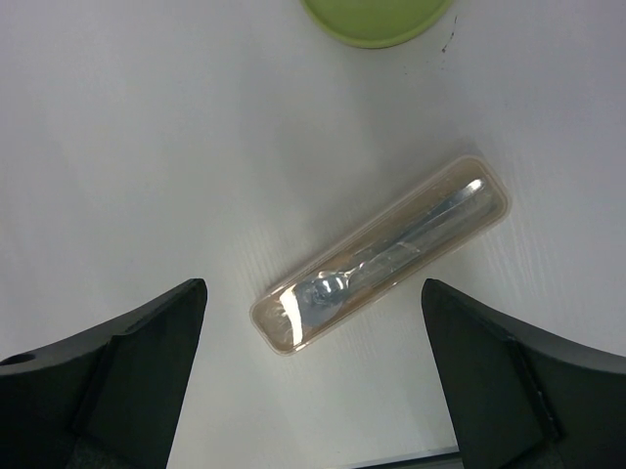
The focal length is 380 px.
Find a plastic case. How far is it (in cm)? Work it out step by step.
Location: (462, 200)
Edge pixels: (262, 334), (496, 178)
Apparent span = √((496 − 262)² + (334 − 178)²) = 281 px
Actual span ≈ 20.2 cm
Depth = focal length × actual span / apparent span = 380 × 20.2 / 281 = 27.3 cm
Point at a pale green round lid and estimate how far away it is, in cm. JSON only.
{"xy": [364, 23], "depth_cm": 25.3}
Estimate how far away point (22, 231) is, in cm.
35.1
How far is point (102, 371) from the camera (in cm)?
7.9
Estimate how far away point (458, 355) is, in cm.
11.3
